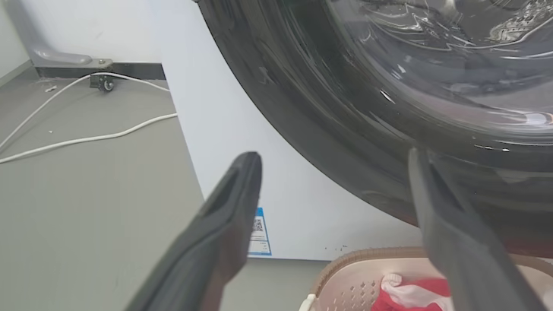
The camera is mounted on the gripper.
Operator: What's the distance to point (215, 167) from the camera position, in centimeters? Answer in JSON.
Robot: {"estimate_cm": 47.0}
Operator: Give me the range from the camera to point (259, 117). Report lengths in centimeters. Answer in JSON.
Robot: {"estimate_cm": 40.4}
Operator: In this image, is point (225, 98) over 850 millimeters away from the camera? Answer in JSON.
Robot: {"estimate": false}
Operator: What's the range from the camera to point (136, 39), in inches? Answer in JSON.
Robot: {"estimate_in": 42.1}
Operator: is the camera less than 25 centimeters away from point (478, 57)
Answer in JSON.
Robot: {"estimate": false}
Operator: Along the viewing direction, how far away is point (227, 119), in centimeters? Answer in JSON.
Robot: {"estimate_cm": 41.6}
